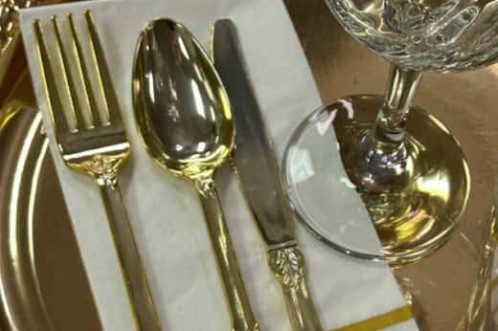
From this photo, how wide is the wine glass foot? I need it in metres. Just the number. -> 0.073
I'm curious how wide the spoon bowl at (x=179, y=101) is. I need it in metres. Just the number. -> 0.034
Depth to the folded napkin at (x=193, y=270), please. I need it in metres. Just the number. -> 0.529
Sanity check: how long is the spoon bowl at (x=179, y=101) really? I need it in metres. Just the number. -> 0.060
